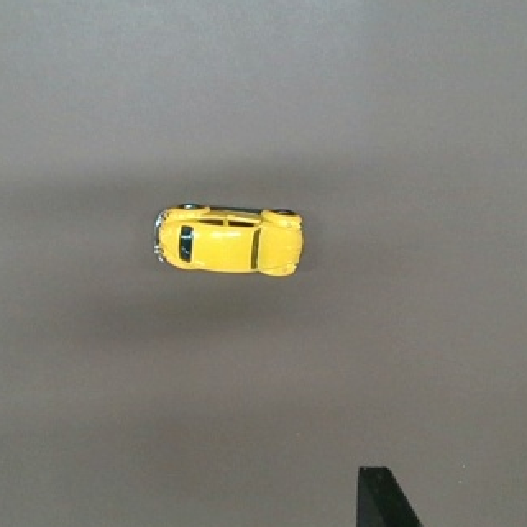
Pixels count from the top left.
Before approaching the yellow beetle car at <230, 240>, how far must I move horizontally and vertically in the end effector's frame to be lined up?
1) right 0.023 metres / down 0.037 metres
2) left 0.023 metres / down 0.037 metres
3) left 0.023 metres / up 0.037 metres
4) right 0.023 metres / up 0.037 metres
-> 4
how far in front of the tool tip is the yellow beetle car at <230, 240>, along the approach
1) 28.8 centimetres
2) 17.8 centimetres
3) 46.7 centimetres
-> 1
